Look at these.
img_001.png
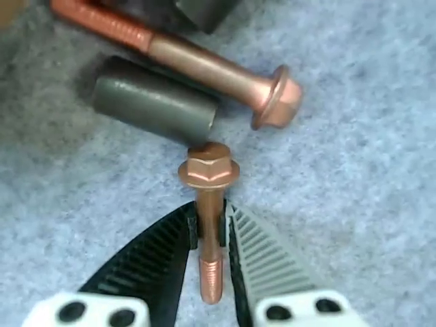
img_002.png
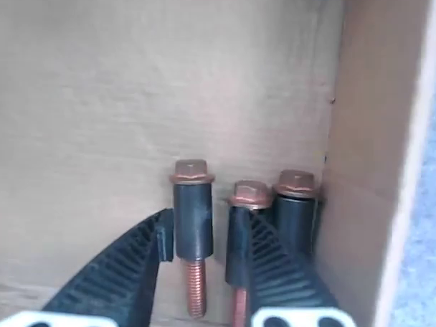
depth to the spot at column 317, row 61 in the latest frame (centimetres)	14.9
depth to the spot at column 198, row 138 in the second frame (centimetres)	16.0
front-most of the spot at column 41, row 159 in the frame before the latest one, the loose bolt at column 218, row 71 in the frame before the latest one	loose bolt at column 218, row 71 in the frame before the latest one
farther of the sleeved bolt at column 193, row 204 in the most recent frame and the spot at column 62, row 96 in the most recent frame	spot at column 62, row 96 in the most recent frame
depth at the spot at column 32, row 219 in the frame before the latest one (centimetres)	11.4
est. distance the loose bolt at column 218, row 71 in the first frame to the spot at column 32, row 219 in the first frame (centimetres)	8.8
